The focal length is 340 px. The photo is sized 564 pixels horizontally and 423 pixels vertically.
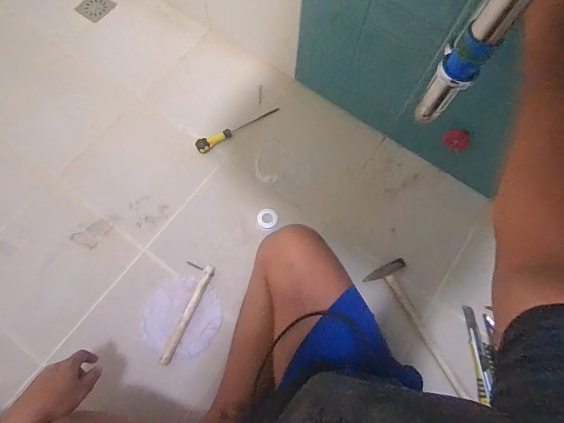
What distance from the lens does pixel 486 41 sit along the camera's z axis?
1.064ft

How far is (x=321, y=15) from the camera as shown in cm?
73.3

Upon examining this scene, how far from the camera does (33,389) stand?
19.33 inches

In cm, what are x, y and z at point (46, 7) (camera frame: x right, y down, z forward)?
(-69.7, -60.3, 100.2)

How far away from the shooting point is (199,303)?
0.77 m

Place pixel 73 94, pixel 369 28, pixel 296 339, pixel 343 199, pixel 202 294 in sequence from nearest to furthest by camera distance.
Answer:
pixel 296 339
pixel 369 28
pixel 202 294
pixel 343 199
pixel 73 94

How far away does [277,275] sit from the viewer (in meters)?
0.64

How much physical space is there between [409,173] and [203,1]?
76.1 centimetres

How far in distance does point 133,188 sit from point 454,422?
0.81 m

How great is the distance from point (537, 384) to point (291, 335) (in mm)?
412

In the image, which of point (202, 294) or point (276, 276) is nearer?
point (276, 276)

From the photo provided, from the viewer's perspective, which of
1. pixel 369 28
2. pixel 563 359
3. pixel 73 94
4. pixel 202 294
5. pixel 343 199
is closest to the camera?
pixel 563 359

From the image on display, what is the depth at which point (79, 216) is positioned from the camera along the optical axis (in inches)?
33.82

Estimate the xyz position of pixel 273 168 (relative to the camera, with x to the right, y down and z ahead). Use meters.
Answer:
(-0.023, -0.112, 0.879)

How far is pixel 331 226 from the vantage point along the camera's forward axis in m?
0.85

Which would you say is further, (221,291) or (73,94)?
(73,94)

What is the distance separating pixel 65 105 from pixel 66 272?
0.52 m

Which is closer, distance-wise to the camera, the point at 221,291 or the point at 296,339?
the point at 296,339

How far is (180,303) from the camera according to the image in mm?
772

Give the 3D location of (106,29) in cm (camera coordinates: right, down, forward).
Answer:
(-56.0, -58.2, 108.1)

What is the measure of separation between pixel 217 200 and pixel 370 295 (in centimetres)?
43.6

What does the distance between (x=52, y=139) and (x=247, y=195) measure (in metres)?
0.71

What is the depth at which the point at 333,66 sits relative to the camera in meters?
0.83
